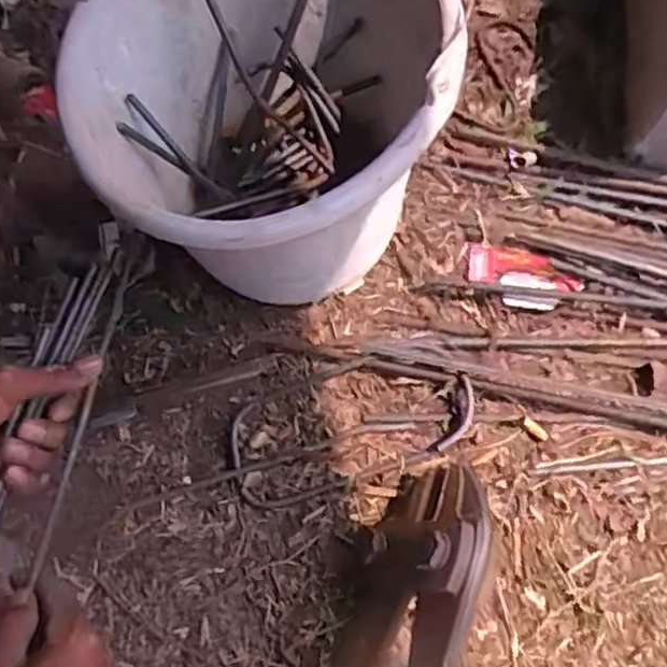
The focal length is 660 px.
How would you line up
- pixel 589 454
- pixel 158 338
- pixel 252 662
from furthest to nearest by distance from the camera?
pixel 158 338, pixel 589 454, pixel 252 662

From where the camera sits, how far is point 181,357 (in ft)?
1.87

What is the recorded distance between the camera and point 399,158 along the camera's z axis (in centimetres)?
40.4

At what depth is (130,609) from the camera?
0.49 meters

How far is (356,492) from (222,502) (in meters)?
0.11

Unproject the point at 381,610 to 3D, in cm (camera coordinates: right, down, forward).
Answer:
(3.5, 20.5, 47.5)

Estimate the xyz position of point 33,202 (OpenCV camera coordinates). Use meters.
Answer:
(-0.270, -0.115, 0.610)

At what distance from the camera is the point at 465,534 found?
0.41 meters

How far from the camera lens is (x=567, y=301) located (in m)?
0.57

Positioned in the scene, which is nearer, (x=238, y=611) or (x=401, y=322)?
(x=238, y=611)

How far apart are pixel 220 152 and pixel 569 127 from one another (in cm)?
32.8

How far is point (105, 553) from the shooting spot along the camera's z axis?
1.655ft

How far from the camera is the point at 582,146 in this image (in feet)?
2.08

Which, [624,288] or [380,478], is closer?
[380,478]

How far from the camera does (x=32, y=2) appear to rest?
2.236 ft

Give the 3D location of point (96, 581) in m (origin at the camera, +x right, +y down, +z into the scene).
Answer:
(-0.181, 0.190, 0.496)

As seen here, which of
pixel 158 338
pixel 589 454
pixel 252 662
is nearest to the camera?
pixel 252 662

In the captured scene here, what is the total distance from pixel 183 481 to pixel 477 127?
0.42 m

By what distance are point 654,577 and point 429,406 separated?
0.698ft

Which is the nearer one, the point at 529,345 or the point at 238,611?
the point at 238,611

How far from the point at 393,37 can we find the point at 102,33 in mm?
220

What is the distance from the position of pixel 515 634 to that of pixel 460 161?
0.41 m

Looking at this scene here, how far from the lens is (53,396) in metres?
0.44
